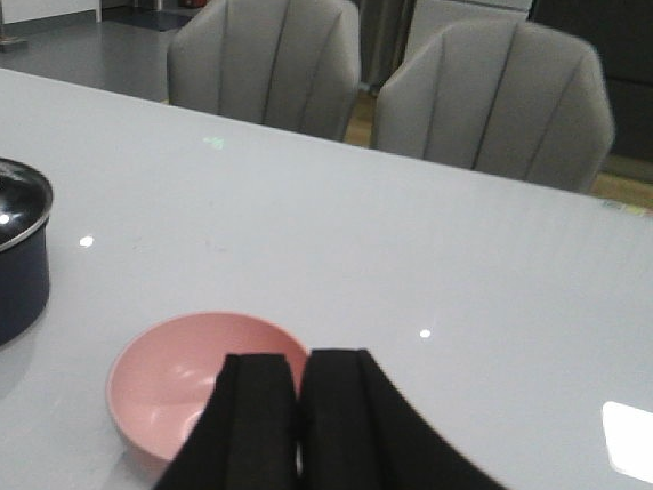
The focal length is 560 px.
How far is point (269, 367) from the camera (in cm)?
10.4
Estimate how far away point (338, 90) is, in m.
1.279
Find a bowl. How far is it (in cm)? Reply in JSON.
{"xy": [162, 378], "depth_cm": 41.2}
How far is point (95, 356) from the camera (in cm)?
44.7
